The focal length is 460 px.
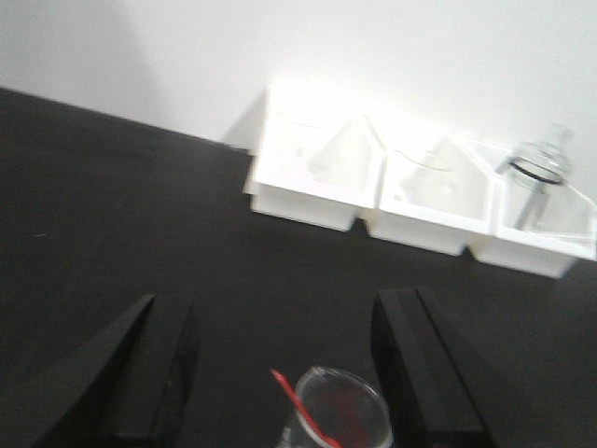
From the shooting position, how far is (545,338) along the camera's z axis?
52.5cm

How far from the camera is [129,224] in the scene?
0.491 metres

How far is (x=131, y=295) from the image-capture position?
0.402 metres

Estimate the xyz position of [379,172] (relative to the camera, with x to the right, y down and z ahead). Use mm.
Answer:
(116, -41, 576)

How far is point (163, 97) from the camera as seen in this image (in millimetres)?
716

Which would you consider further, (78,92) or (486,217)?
(78,92)

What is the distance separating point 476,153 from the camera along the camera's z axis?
2.349 feet

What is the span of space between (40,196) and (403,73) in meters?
0.533

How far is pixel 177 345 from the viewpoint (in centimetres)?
9.4

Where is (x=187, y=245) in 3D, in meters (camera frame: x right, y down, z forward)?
(-0.105, 0.042, 0.487)

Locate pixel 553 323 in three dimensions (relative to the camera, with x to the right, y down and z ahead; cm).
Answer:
(32.0, 14.2, 55.7)

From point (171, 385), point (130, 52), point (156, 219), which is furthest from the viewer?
point (130, 52)

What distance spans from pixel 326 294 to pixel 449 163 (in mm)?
343

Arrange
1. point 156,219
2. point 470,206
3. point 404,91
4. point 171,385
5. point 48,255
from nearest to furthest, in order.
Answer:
point 171,385, point 48,255, point 156,219, point 470,206, point 404,91

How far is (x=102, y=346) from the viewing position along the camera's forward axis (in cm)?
8.7

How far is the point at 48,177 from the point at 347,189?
0.345m

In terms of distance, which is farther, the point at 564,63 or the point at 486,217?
the point at 564,63

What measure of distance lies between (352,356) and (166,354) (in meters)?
0.350

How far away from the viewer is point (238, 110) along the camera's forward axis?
731mm

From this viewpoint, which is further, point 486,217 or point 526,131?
point 526,131

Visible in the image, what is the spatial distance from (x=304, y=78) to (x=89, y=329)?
0.493 metres

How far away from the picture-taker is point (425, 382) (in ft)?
0.274

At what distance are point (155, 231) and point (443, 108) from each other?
50.5 cm
